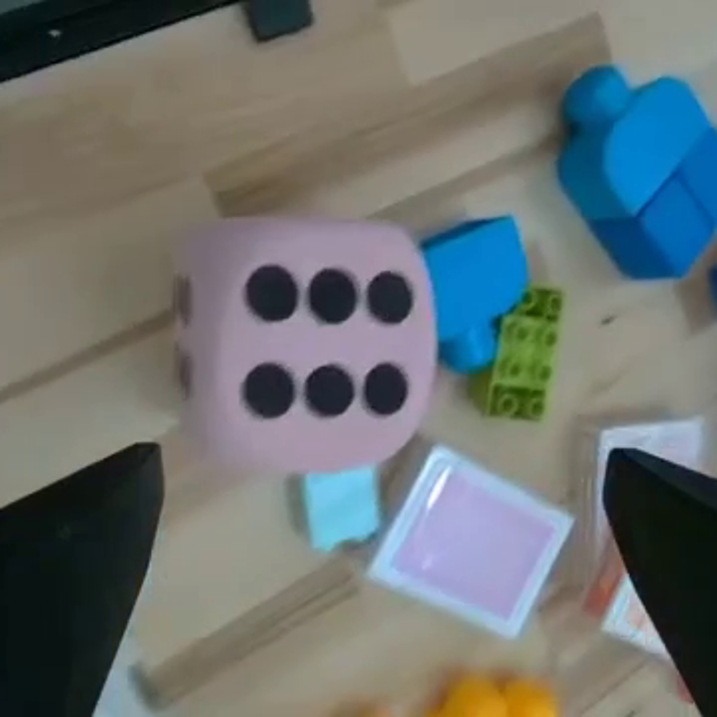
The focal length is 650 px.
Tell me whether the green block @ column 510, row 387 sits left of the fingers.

nope

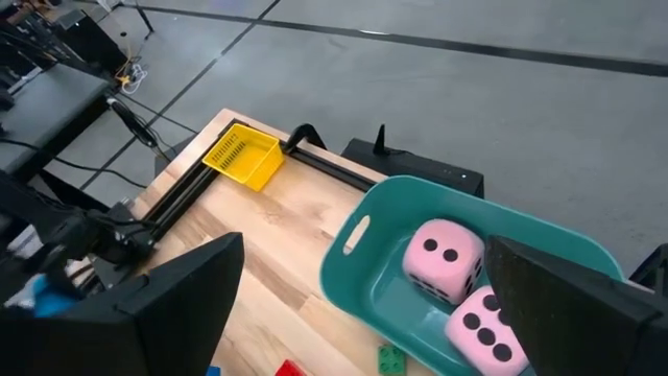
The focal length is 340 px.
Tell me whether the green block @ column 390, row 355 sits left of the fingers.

nope

